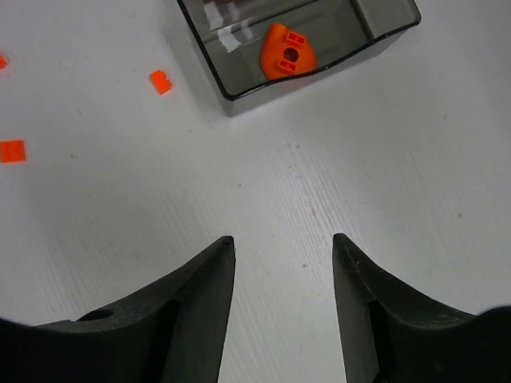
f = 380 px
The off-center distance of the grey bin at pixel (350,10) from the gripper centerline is 5.5 cm to the right.
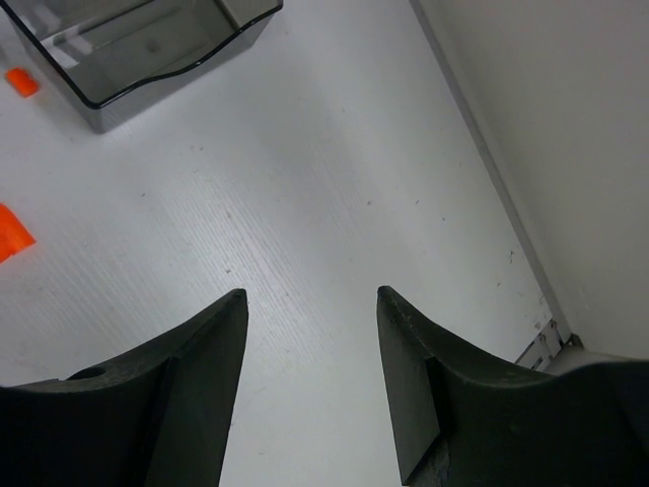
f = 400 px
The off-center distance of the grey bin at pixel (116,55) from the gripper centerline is 15.2 cm to the left.
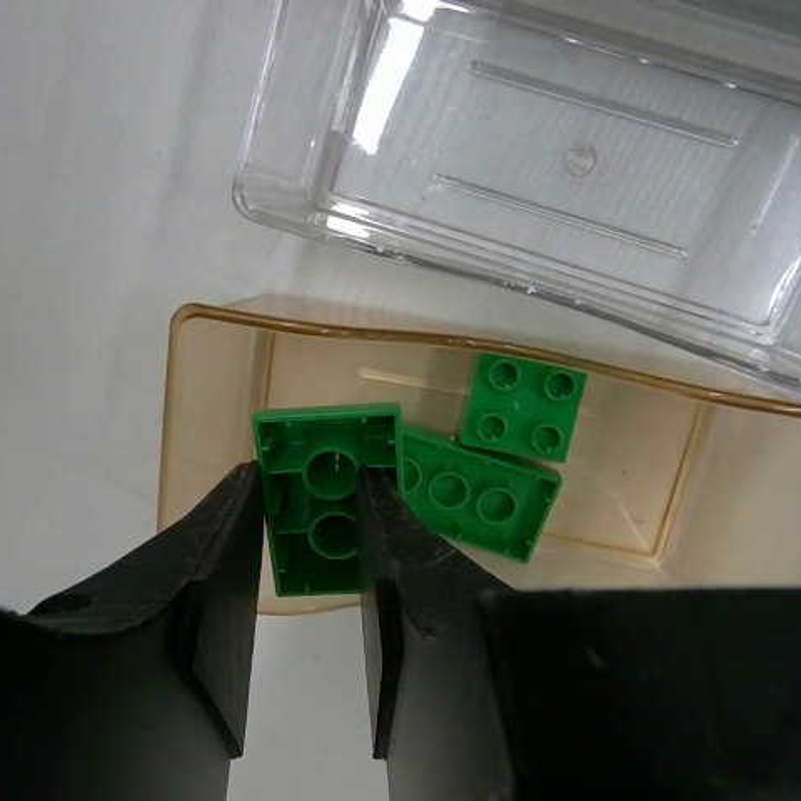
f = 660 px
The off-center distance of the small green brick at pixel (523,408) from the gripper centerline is 6.2 cm to the right.
